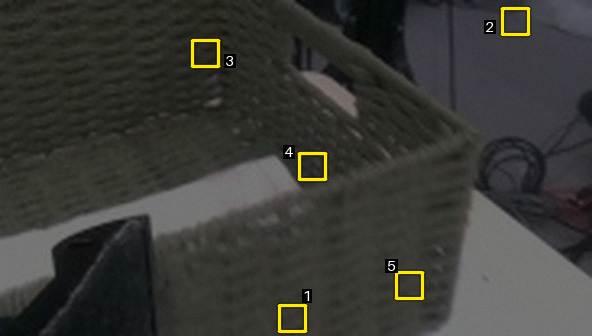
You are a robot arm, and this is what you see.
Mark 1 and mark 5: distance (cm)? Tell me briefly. roughly 6.8cm
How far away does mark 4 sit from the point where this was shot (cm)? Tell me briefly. Approximately 44.5cm.
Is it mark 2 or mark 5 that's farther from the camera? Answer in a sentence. Mark 2 is further.
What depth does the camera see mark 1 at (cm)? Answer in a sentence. The camera is 30.5cm from mark 1.
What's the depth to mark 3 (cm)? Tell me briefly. Depth: 52.0cm.
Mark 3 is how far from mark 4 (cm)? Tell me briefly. Approximately 13.3cm.
